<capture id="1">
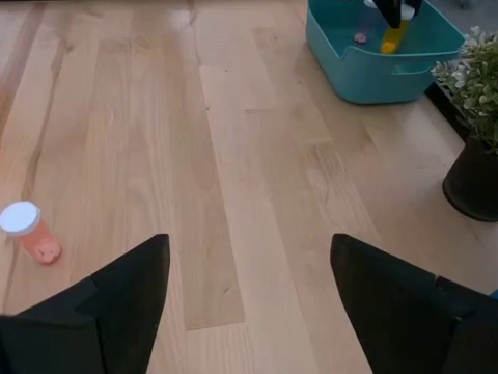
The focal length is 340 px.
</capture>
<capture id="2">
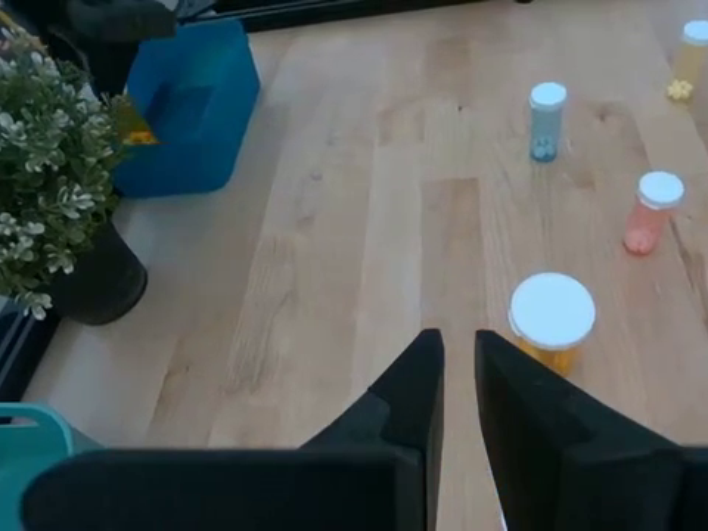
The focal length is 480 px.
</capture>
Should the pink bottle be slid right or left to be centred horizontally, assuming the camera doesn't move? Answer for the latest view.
Left
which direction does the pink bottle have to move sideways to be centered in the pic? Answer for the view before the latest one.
Right
